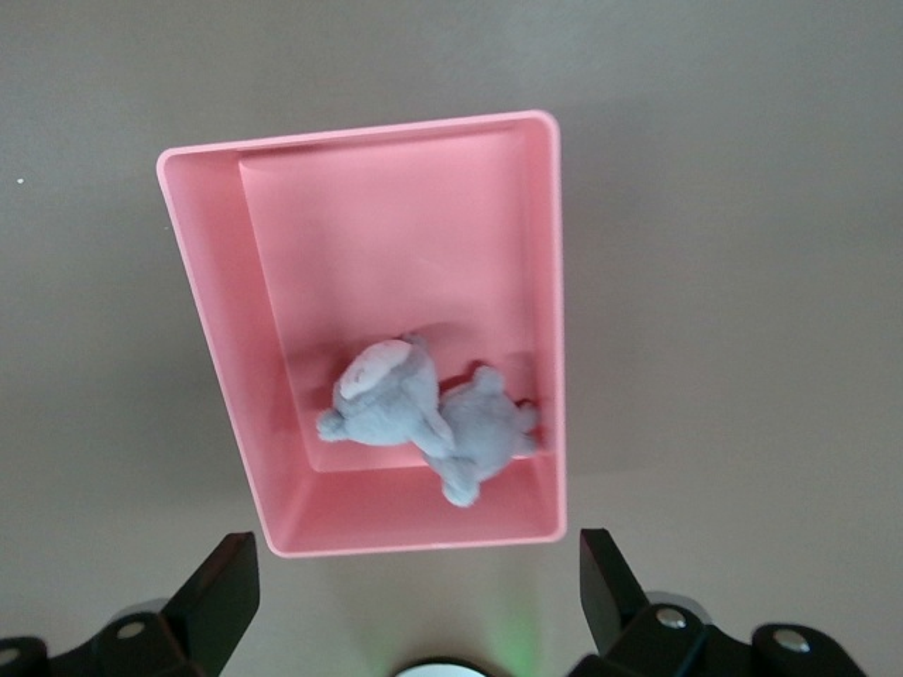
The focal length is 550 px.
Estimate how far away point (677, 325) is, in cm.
46.8
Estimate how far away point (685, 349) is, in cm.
47.7
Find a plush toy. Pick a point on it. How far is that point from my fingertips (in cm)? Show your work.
Where the fingertips would meet: at (418, 539), depth ≈ 16.4 cm
Plush toy: at (387, 394), depth ≈ 40.8 cm
Ahead = object depth - fingertip depth = 40.8 - 16.4 = 24.4 cm
Right of the fingertips ≈ -3.9 cm
Down from the fingertips ≈ -2.0 cm
Distance = √(ahead² + right² + down²) = √(24.4² + (-3.9)² + (-2.0)²) = 24.8 cm
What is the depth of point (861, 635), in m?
0.616
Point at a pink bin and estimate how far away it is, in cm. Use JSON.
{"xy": [330, 243], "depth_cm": 44.4}
